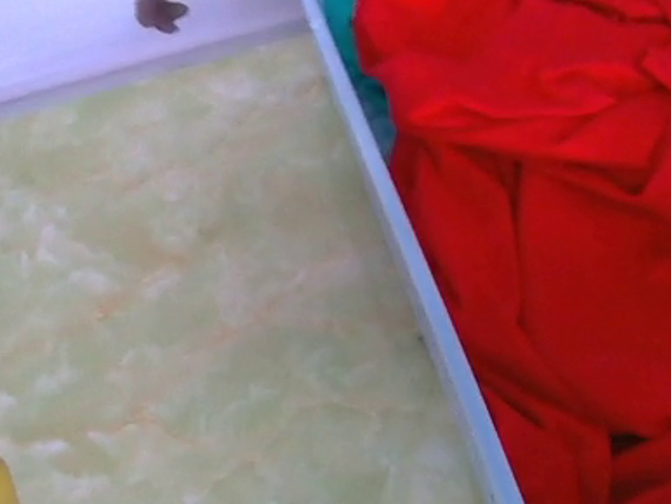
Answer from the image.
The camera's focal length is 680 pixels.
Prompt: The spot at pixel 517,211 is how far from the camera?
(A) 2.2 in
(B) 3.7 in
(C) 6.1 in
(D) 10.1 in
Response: (D) 10.1 in

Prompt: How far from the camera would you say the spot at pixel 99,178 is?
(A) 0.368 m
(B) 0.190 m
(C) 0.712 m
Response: (A) 0.368 m

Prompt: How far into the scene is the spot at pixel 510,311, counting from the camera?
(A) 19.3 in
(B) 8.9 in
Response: (B) 8.9 in

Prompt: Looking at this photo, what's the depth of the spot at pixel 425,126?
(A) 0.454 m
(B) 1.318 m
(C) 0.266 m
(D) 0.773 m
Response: (C) 0.266 m

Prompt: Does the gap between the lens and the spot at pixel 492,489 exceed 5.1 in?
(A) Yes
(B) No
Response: (A) Yes

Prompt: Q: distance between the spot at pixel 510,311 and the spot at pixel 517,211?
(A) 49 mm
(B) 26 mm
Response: (A) 49 mm

